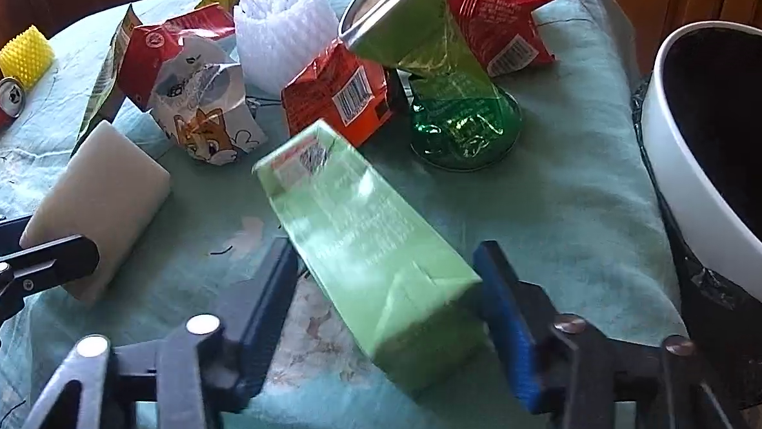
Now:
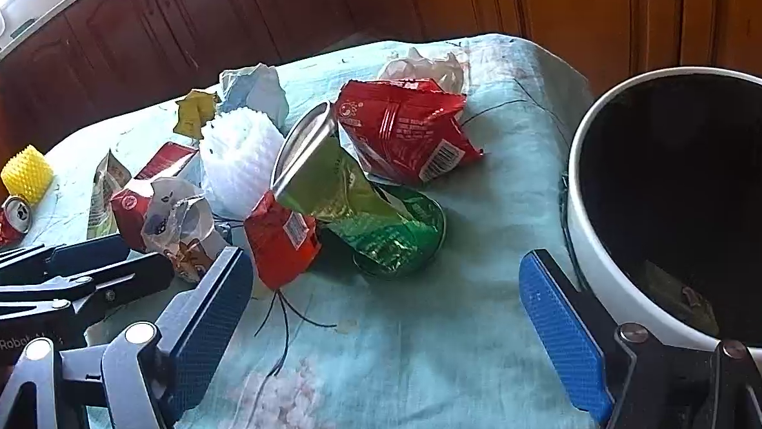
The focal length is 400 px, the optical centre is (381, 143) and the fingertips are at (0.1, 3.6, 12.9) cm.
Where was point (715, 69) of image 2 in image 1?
out of view
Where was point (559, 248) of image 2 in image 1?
[639, 163]
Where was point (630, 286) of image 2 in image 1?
[721, 201]
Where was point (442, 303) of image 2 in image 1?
[518, 204]
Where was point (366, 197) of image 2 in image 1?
[465, 56]
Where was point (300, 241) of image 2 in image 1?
[356, 114]
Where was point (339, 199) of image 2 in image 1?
[440, 49]
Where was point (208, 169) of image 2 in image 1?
[241, 35]
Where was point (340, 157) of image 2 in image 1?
[442, 4]
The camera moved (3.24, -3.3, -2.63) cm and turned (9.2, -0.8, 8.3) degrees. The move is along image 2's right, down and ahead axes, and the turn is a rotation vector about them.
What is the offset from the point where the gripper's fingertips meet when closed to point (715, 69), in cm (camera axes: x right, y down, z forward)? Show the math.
In image 1: out of view, so can't triangulate
Depth by eye: about 19.6 cm
Right of the camera: about 22.6 cm
Down from the camera: about -5.0 cm
Offset = (right, down, depth) - fingertips = (22.6, -5.0, 19.6) - (0.1, 3.6, 12.9) = (22.5, -8.6, 6.7) cm
Between the fingers? no
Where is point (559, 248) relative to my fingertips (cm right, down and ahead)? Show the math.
In image 1: (639, 163)
Lens distortion: too large to triangulate
Depth by eye: about 16.7 cm
Right of the camera: about 8.2 cm
Down from the camera: about 4.9 cm
Offset = (right, down, depth) - fingertips = (8.2, 4.9, 16.7) - (0.1, 3.6, 12.9) = (8.1, 1.3, 3.8) cm
Between the fingers? no
